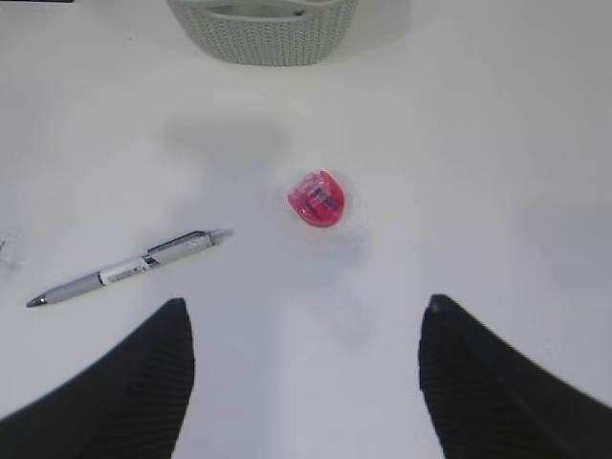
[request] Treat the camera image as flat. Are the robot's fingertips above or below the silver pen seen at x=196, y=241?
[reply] The robot's fingertips appear below the silver pen seen at x=196, y=241 in the camera image.
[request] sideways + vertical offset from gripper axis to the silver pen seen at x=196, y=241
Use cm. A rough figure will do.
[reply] Move 8 centimeters left and 9 centimeters down.
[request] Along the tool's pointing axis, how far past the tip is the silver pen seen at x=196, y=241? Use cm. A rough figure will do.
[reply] 21 centimeters ahead.
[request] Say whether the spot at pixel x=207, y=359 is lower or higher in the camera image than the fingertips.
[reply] The spot at pixel x=207, y=359 is lower in the camera image.
